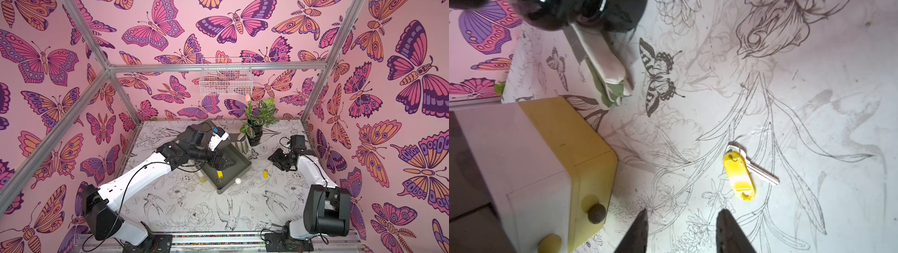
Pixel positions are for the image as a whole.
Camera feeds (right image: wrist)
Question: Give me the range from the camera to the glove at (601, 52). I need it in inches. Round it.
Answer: 8 in

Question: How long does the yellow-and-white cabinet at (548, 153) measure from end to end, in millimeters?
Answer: 257 mm

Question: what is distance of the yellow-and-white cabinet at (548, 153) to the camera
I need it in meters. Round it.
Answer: 0.26 m

